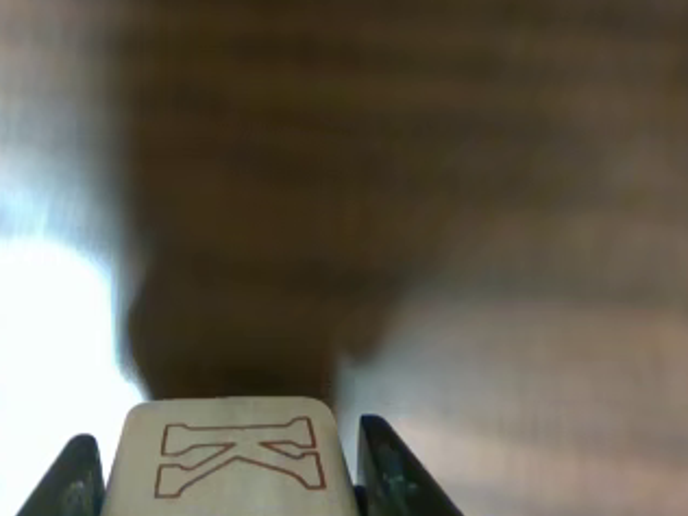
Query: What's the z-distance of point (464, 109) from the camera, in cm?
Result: 9.7 centimeters
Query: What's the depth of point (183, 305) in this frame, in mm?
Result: 102 millimeters
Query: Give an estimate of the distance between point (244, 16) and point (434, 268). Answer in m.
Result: 0.044 meters
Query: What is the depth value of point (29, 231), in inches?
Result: 3.7 inches
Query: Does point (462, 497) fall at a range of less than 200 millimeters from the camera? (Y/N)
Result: Y
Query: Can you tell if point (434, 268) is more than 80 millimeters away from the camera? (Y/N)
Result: Y
